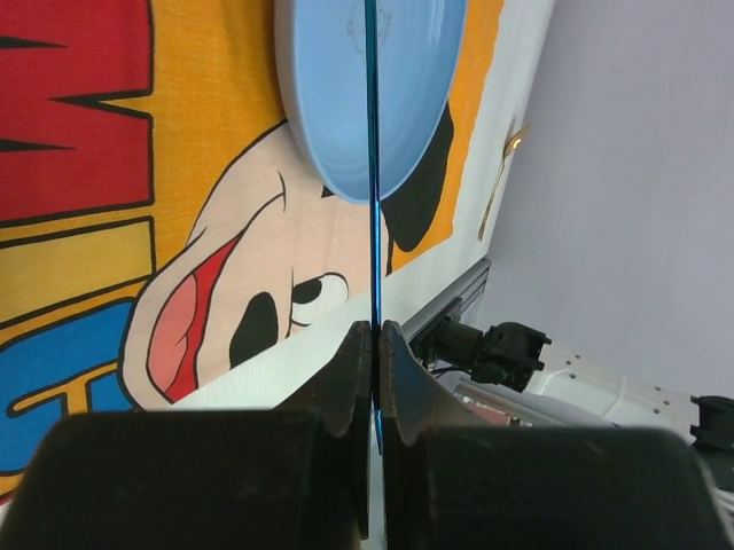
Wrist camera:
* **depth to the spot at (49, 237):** 0.146 meters.
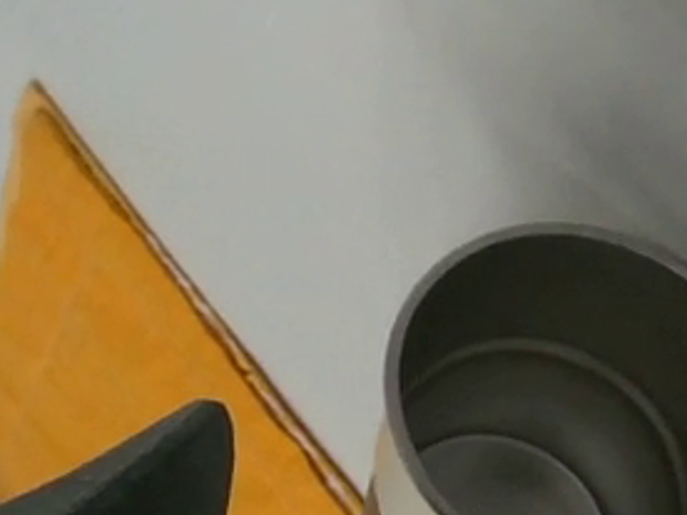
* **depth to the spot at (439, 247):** 0.252 meters.
